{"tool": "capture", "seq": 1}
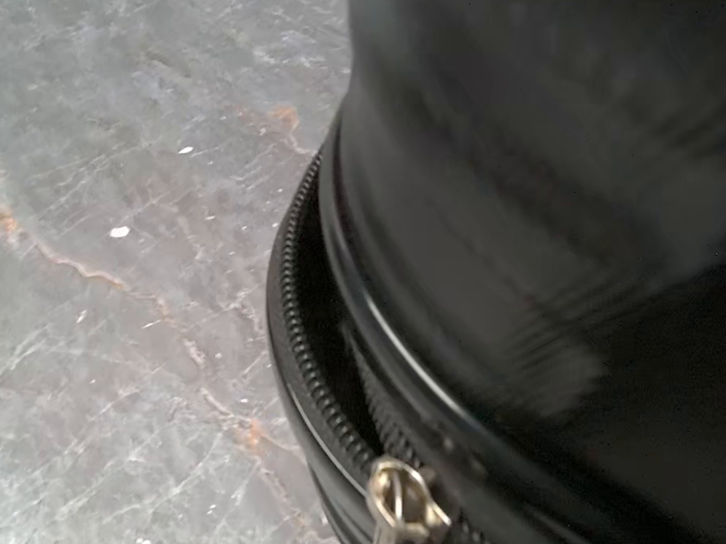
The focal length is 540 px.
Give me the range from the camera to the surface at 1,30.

Around 36.8 centimetres.

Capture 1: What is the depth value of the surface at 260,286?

24.6 centimetres.

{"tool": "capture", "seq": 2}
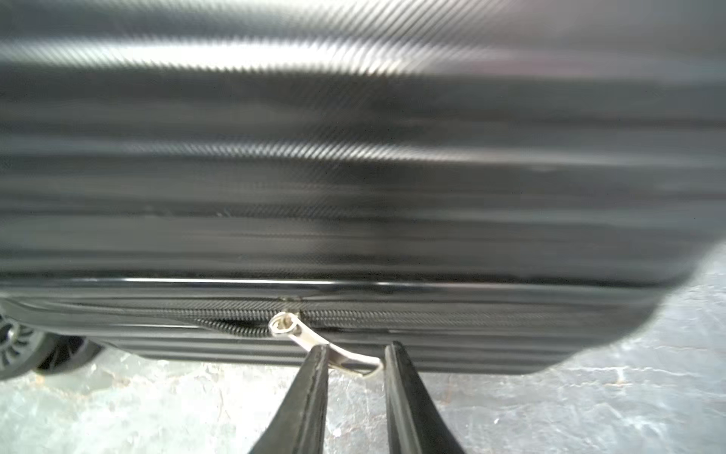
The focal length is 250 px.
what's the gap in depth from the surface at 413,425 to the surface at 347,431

Close to 11.2 centimetres.

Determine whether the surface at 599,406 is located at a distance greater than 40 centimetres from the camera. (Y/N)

N

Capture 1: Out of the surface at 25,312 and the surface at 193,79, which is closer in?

The surface at 25,312 is closest.

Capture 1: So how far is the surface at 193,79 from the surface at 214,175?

It comes to 8.5 centimetres.

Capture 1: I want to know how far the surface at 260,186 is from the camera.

About 28.3 centimetres from the camera.

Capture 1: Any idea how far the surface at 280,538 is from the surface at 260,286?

Best guess: 10.5 centimetres.

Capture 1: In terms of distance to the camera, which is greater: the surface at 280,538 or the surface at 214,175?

The surface at 214,175, by depth.

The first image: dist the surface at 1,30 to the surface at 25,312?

Close to 23.1 centimetres.

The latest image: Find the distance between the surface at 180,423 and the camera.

Maybe 17.6 centimetres.

